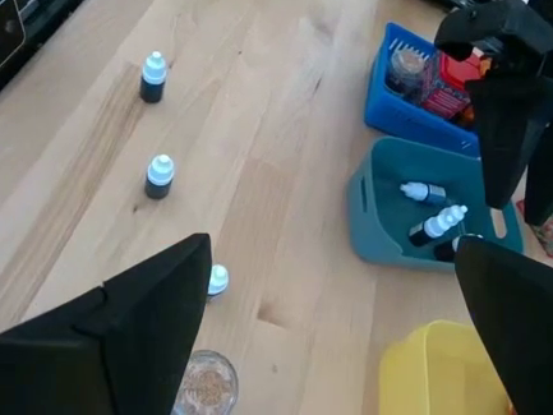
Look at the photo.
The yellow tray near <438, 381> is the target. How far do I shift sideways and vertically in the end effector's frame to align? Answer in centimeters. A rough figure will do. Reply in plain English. The sideways and vertical offset from the gripper's axis to the yellow tray near <438, 381> is 10 cm right and 21 cm down.
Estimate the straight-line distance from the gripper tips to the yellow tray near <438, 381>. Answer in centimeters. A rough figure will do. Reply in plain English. The yellow tray near <438, 381> is located 29 cm from the end effector's fingertips.
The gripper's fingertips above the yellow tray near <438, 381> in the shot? Yes.
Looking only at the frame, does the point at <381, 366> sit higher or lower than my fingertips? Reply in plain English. In the frame, the point at <381, 366> appears lower than the fingertips.
